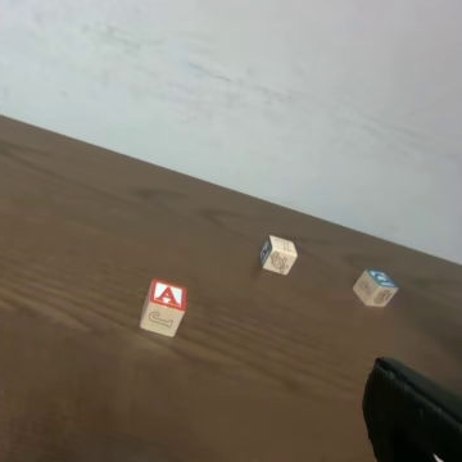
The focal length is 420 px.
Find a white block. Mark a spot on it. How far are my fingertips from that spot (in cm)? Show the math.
Where the fingertips would meet: at (167, 378), depth ≈ 9.5 cm
White block: at (375, 288), depth ≈ 46.4 cm
Ahead = object depth - fingertip depth = 46.4 - 9.5 = 36.9 cm
Right of the fingertips ≈ 22.8 cm
Down from the fingertips ≈ 3.0 cm
Distance = sqrt(ahead^2 + right^2 + down^2) = sqrt(36.9^2 + 22.8^2 + 3.0^2) = 43.5 cm
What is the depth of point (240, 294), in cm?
41.9
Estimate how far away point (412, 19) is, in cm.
53.6
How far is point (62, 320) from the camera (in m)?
0.320
